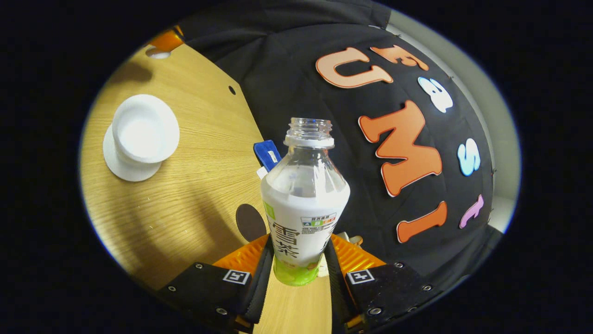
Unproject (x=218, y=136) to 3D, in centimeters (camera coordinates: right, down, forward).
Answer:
(-17.5, -8.8, 29.1)

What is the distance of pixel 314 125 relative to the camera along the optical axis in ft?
0.254

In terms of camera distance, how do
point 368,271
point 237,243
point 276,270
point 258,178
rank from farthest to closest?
1. point 258,178
2. point 237,243
3. point 276,270
4. point 368,271

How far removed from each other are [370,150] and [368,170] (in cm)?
8.2

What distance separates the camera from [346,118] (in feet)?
1.595

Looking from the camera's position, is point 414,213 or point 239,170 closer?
point 239,170

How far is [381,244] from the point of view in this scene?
0.478 m

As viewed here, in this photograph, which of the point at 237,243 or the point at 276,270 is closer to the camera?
the point at 276,270

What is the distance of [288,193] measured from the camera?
0.073 meters

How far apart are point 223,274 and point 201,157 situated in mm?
219

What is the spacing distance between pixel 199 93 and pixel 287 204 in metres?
0.384

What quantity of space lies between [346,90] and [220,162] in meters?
0.521

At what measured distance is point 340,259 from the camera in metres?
0.088

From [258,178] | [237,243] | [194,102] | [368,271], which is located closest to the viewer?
[368,271]

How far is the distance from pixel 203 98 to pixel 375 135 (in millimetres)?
549

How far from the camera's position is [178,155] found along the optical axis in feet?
0.540

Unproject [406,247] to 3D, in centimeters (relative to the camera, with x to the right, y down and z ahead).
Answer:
(49.3, 39.2, 44.4)

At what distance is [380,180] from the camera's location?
0.470 meters

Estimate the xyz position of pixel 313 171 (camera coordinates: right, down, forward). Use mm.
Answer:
(9, 0, 79)

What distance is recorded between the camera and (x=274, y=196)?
0.074 metres

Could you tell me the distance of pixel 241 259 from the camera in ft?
0.278

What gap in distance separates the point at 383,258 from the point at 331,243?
638 millimetres

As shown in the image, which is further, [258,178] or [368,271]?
[258,178]
